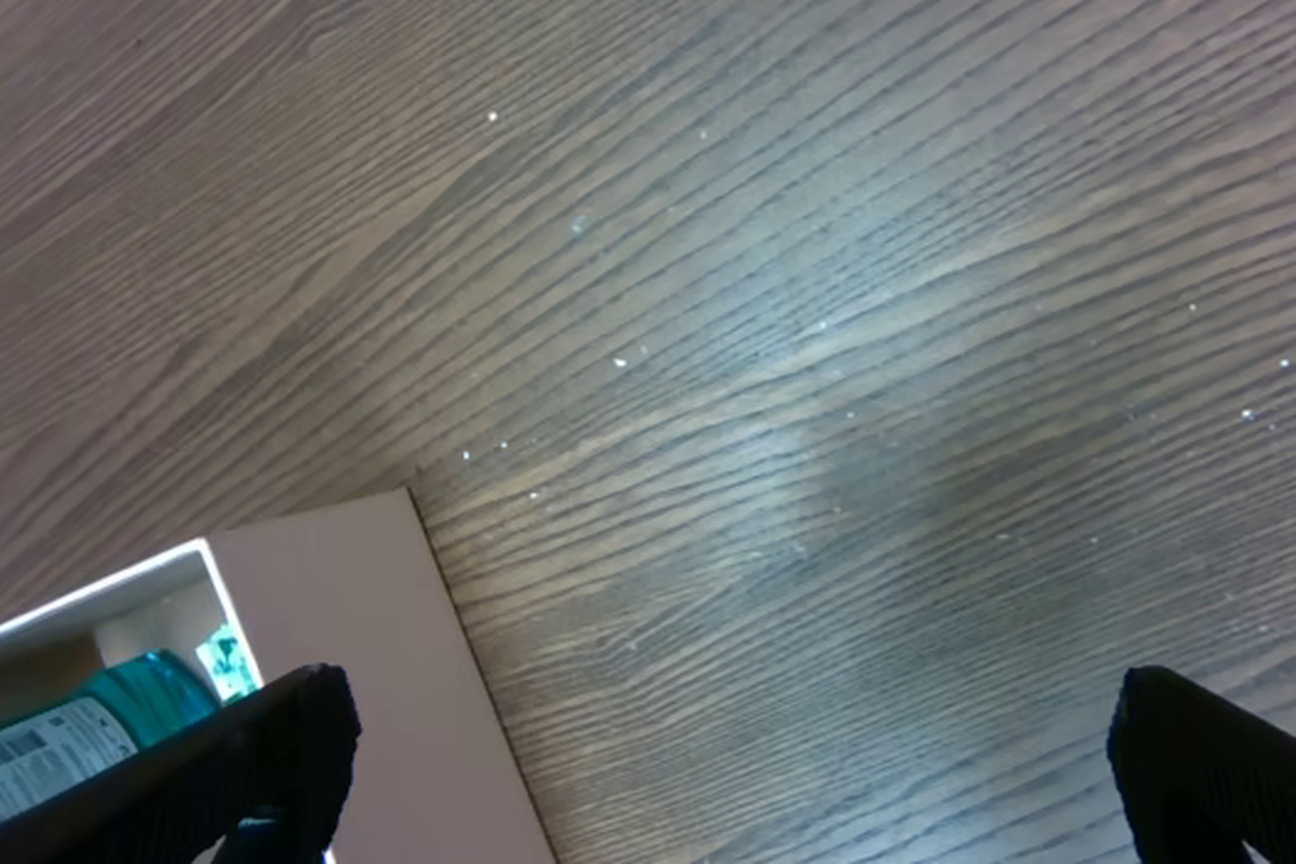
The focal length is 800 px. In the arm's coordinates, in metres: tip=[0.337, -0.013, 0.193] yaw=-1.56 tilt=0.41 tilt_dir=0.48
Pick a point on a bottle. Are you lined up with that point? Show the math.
Bottle: at (143, 700)
Going straight down, the gripper lands at: (831, 478)
Offset right in the image ≈ -0.287 m
Offset up in the image ≈ -0.100 m
Image right, in the arm's axes = (cos(yaw), sin(yaw)) = (cos(-1.56), sin(-1.56)) = (0.011, -1.000)
Image up, in the arm's axes = (-sin(yaw), cos(yaw)) = (1.000, 0.011)
Move = offset right × image right + offset up × image up = -0.287 × (0.011, -1.000) + (-0.100) × (1.000, 0.011) = (-0.103, 0.286) m
Goal = tip + move = (0.337, -0.013) + (-0.103, 0.286) = (0.234, 0.273) m
Length of the move = √((-0.103)² + 0.286²) = 0.304 m
Lined up (within 0.02 m)? 0.304 ≥ 0.02, so no
